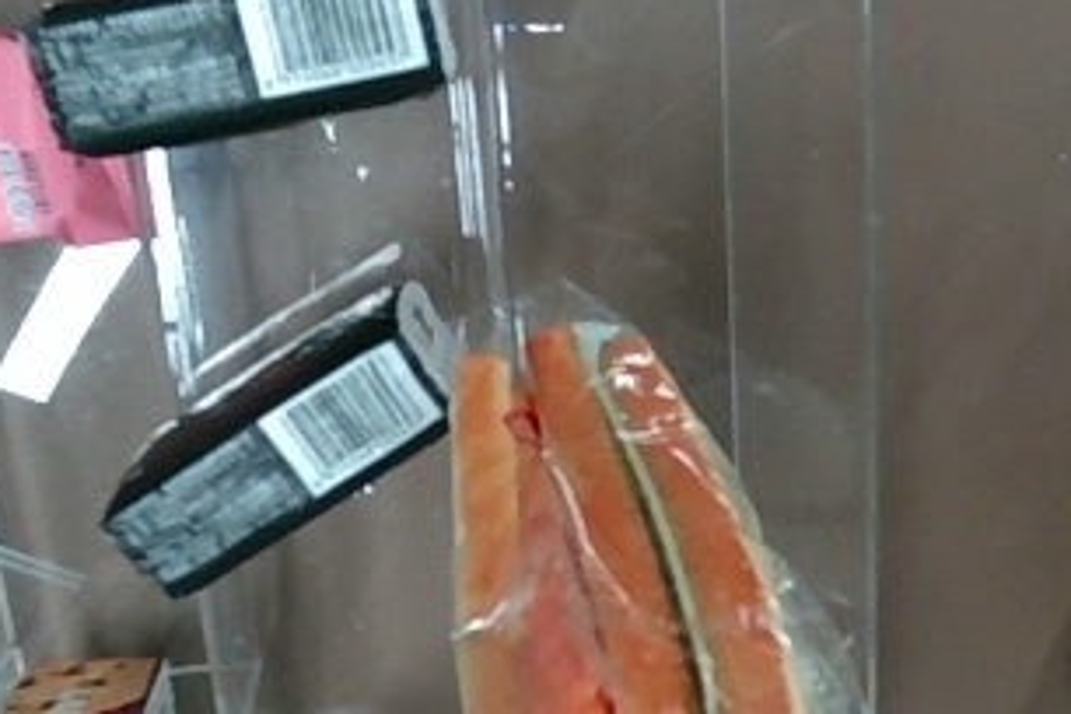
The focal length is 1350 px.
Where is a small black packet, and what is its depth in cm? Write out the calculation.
Position in the image: (229, 50)
Edge pixels: (43, 90), (433, 9)
Size in pixels = √((433 - 43)² + (90 - 9)²) = 398 px
Real size ≈ 7.3 cm
Distance = focal length × real size / size in pixels = 1350 × 7.3 / 398 = 24.8 cm
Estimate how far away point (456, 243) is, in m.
0.41
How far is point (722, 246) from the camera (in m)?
0.42
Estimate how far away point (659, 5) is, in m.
0.40
